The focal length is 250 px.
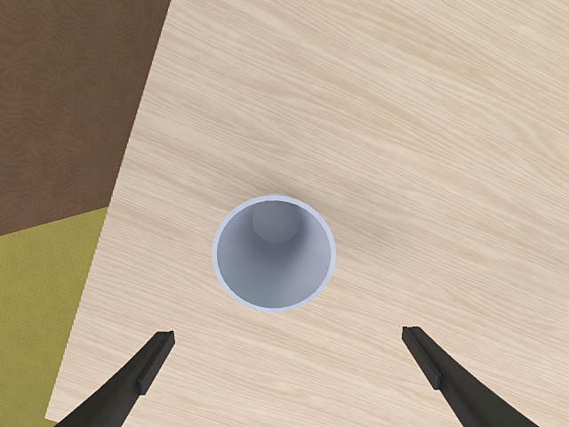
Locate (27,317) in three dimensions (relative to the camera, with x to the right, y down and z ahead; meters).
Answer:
(-1.249, 0.503, 1.234)

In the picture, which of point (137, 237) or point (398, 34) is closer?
point (398, 34)

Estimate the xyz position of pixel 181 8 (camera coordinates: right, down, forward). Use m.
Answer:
(-0.086, -0.171, 0.212)

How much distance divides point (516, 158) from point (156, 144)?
0.339 metres

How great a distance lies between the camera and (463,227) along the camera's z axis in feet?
0.837

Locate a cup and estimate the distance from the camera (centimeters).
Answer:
(274, 253), 23.0 centimeters

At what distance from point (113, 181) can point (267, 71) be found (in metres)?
0.853

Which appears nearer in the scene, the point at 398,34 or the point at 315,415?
the point at 398,34

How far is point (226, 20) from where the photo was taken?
214 mm

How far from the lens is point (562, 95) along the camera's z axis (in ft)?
0.758

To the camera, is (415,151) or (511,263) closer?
(415,151)

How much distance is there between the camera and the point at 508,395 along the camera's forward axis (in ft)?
0.980

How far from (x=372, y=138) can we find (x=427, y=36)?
0.094 meters

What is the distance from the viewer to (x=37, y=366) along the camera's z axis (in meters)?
1.291

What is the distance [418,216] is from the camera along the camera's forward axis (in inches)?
9.92

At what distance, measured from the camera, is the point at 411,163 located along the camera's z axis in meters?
0.241

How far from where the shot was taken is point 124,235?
25.1 cm

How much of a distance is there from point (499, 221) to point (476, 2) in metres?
0.198
